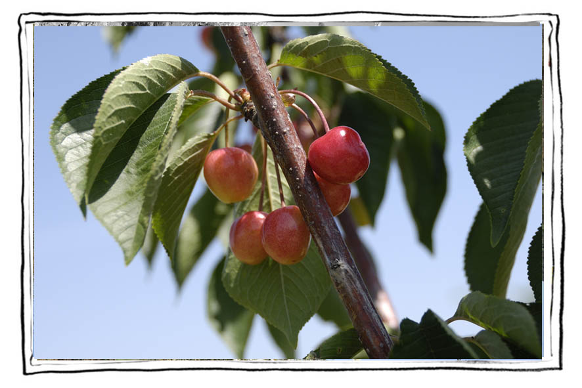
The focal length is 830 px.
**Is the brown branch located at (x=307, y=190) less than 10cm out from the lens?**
No

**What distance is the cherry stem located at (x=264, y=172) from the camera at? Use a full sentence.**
The cherry stem located at (x=264, y=172) is at a depth of 36.1cm.

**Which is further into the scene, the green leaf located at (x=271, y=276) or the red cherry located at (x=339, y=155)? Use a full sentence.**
Measured from the camera, the farther of the green leaf located at (x=271, y=276) and the red cherry located at (x=339, y=155) is the green leaf.

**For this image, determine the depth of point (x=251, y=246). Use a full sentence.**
The distance between the lens and point (x=251, y=246) is 32.8cm.

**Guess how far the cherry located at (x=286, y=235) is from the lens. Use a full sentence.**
Measured from the camera, the cherry located at (x=286, y=235) is 30.2cm away.

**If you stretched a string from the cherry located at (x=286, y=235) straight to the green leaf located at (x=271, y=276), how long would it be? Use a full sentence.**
The Euclidean distance from the cherry located at (x=286, y=235) to the green leaf located at (x=271, y=276) measures 5.8cm.

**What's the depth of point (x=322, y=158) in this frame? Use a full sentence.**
In camera coordinates, point (x=322, y=158) has a depth of 28.8cm.

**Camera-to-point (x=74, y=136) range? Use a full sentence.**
In this image, the depth of point (x=74, y=136) is roughly 28.8cm.

